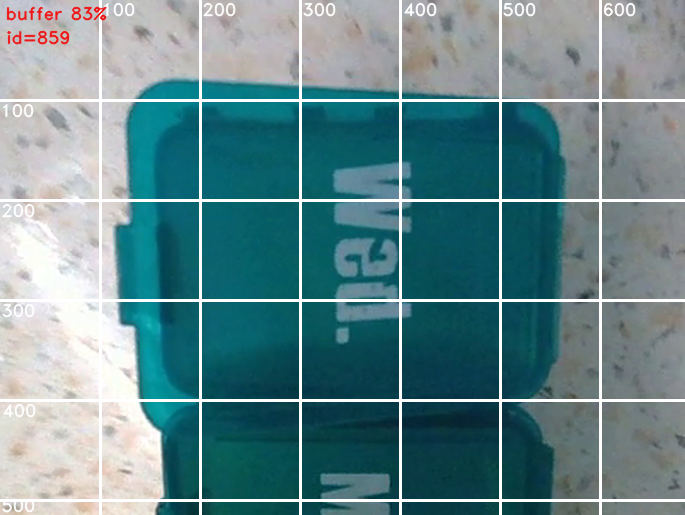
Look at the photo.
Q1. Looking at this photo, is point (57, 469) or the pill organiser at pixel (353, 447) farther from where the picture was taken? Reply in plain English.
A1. Point (57, 469) is the more distant one.

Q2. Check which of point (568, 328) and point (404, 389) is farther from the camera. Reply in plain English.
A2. That's point (568, 328).

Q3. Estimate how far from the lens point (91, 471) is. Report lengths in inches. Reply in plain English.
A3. It's roughly 4 inches from the lens.

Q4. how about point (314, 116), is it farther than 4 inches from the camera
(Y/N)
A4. N

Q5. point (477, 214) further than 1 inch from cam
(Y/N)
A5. Y

